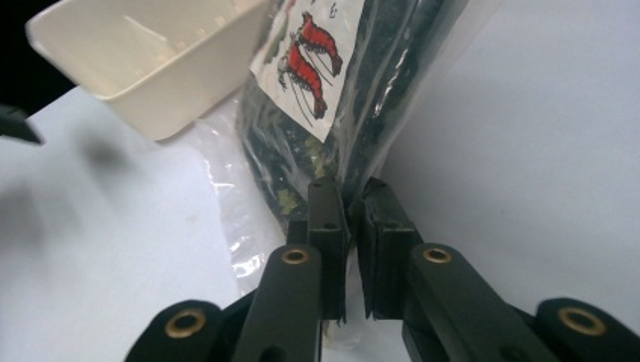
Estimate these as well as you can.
Would you say the point at <258, 317> or the point at <225, 294> is farther from the camera?
=> The point at <225, 294>
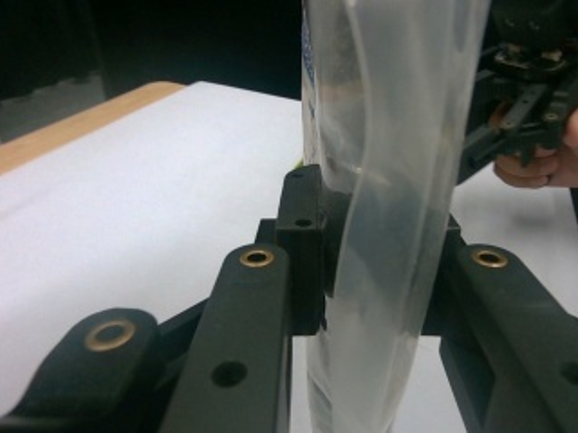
Would you say the point at <168, 145> or the point at <320, 298> is farther from the camera?
=> The point at <168, 145>
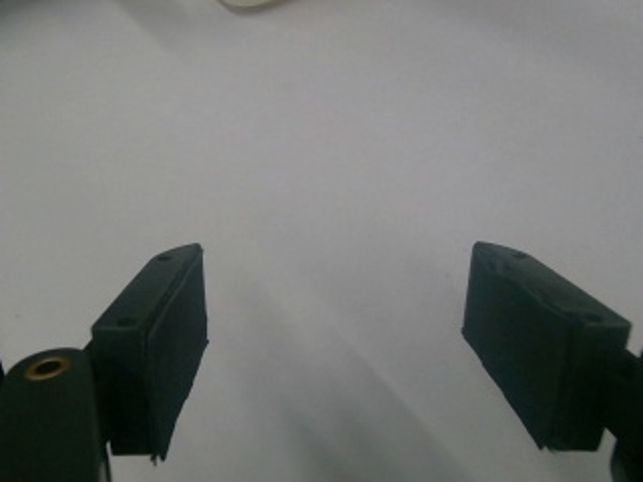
Would you say the point at <282, 121> or the point at <384, 404> is farther from the camera?
=> The point at <282, 121>
